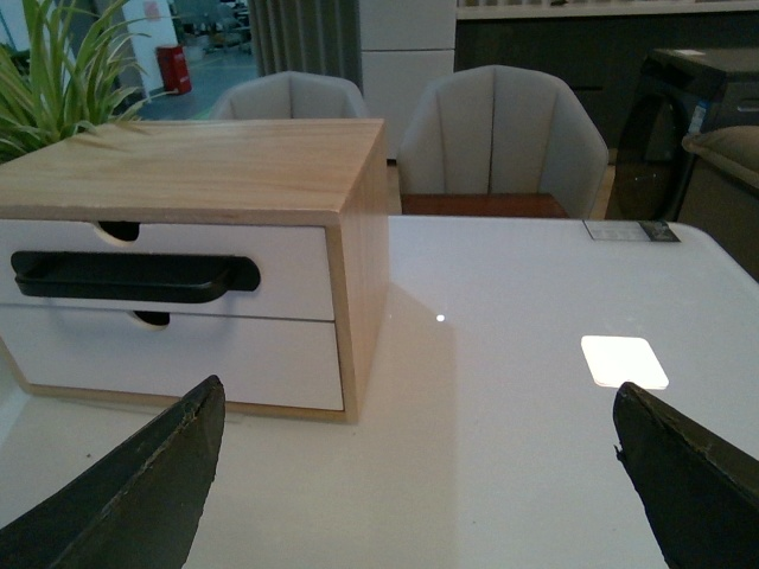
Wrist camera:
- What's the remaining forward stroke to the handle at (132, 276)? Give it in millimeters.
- 225 millimetres
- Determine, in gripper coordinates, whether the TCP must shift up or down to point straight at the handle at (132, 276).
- down
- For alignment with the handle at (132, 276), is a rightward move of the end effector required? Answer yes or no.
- no
